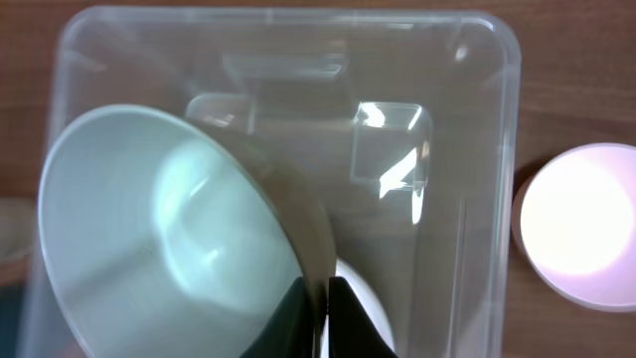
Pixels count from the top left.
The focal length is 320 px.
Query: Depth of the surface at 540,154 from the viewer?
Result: Roughly 291mm.
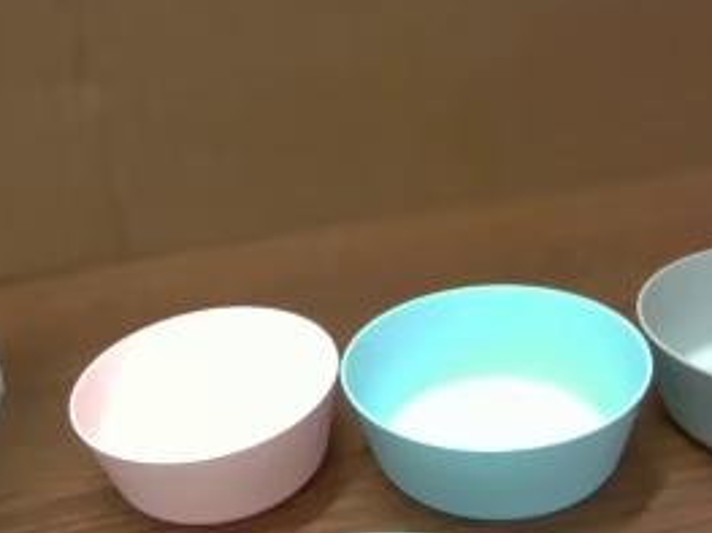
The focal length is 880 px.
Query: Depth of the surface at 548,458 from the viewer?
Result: Roughly 325mm.
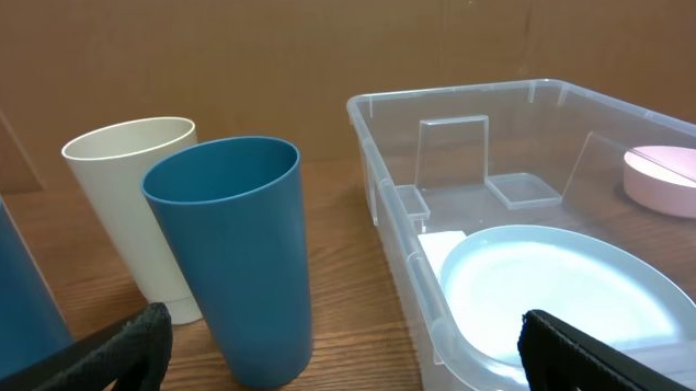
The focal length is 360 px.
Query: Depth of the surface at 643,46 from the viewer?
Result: Roughly 602mm.
